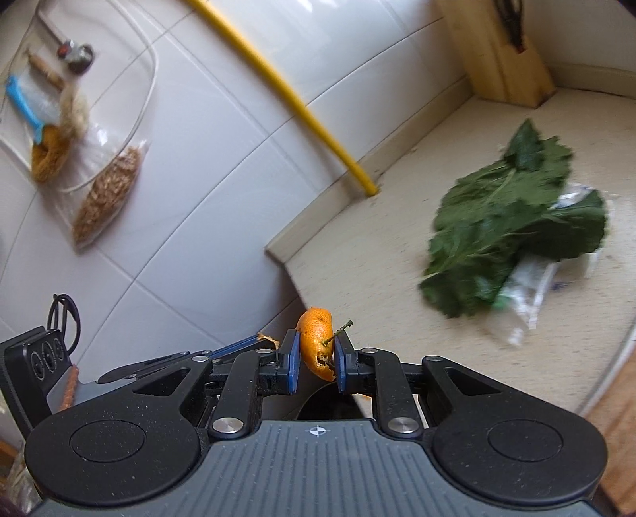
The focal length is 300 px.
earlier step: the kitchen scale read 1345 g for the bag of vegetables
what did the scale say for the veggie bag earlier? it read 1345 g.
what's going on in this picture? a gripper is holding a small orange item with a green stem near a kitchen counter that has big green leaves on it.
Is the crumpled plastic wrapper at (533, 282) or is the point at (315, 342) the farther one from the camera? The crumpled plastic wrapper.
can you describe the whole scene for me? it's a tilted view of a kitchen corner with white wall tiles and a pale speckled countertop. some large green leaves lie on clear plastic on the counter, with a wooden block behind them and a yellow pipe coming down along the wall. in front, a dark gripper pinches a small orange item, and a brush and a bag of something brown hang on the left.
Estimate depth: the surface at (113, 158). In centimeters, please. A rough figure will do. 32 cm.
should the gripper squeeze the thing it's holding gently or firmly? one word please gently
